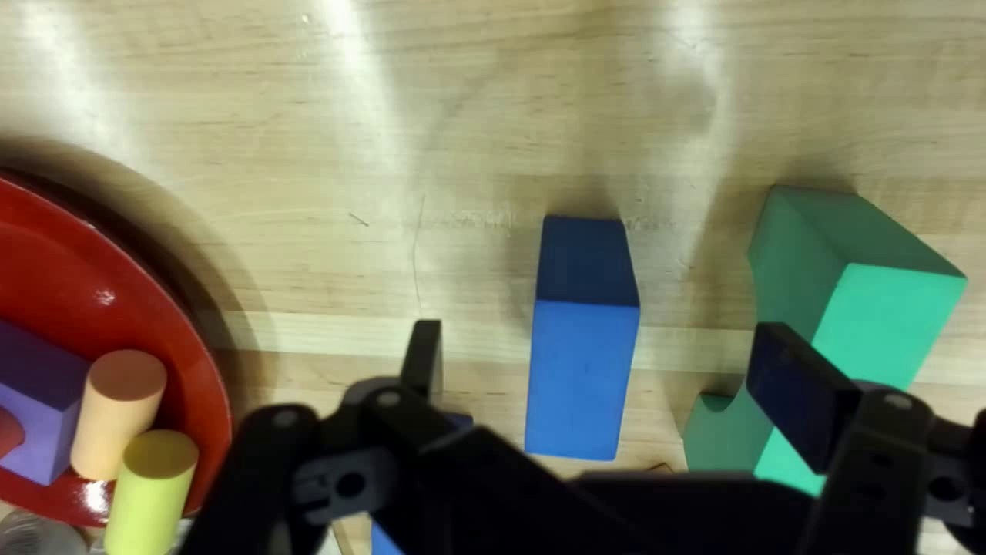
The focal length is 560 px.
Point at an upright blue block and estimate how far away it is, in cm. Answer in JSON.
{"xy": [581, 378], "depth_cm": 19.3}
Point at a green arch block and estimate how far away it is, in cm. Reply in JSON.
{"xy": [893, 324], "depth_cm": 17.7}
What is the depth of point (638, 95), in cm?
22.7
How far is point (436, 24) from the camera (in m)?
0.23
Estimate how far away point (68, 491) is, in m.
0.37
